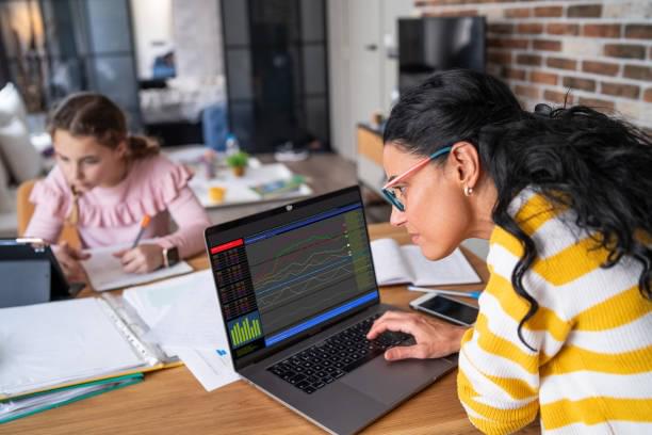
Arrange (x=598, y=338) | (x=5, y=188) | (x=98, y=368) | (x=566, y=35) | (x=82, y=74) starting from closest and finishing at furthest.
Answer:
(x=598, y=338)
(x=98, y=368)
(x=566, y=35)
(x=5, y=188)
(x=82, y=74)

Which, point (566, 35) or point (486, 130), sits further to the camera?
point (566, 35)

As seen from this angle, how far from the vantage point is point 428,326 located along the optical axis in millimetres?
1134

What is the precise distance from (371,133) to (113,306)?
327 cm

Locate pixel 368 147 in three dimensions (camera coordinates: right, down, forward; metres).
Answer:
(0.30, -0.49, 4.54)

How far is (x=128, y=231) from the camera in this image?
1.98m

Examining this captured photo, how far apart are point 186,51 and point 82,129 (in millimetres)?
5661

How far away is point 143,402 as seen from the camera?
101cm

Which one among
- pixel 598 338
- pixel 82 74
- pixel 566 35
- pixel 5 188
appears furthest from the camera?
pixel 82 74

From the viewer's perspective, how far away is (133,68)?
6074 mm

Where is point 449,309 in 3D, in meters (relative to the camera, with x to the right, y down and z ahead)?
(0.24, 0.18, 1.28)

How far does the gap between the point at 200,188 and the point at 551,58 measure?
1.80 metres

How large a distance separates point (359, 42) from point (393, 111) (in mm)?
4909

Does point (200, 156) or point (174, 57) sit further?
point (174, 57)

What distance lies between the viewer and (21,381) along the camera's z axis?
103 centimetres

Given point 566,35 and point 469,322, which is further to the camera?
point 566,35

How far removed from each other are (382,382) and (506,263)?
1.05 feet

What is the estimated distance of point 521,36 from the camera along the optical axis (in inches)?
129

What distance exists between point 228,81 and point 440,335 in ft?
18.0

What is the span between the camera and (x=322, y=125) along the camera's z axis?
262 inches

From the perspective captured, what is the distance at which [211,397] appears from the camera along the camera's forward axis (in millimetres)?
1021

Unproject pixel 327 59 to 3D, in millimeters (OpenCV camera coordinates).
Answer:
(16, -1585, 6457)

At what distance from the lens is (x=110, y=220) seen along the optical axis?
6.41 ft
